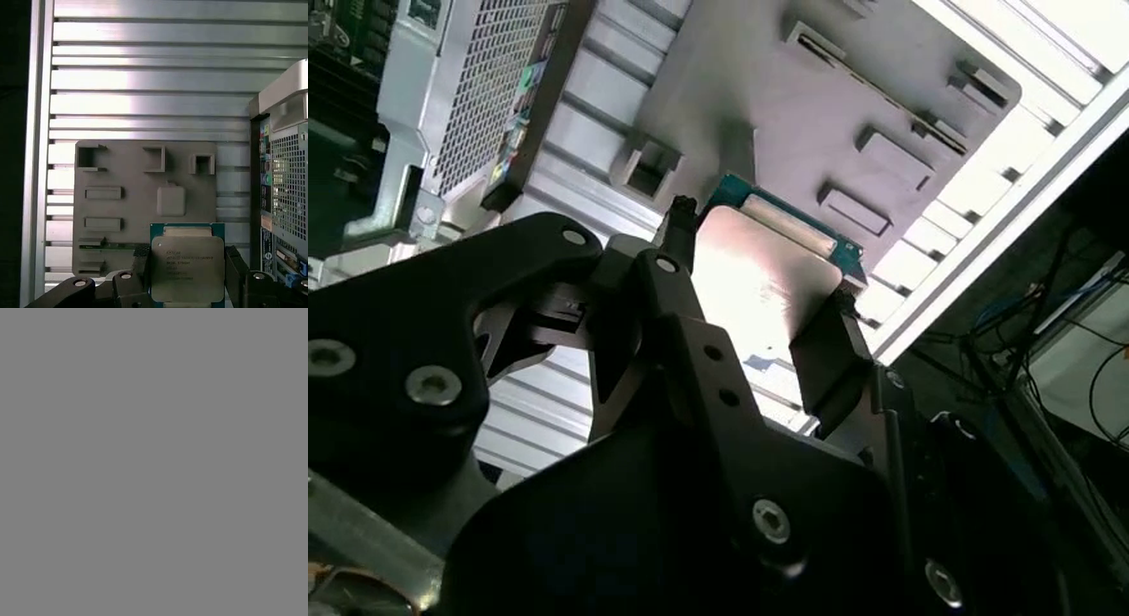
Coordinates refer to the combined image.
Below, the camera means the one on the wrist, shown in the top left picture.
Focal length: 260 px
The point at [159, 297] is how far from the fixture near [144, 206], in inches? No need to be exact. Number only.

10

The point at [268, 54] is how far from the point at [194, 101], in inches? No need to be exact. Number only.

6

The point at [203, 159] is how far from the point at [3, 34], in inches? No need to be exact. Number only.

54

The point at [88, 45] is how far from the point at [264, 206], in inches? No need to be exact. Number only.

15

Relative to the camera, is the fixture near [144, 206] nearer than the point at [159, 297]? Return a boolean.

False

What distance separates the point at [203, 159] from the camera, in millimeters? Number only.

367

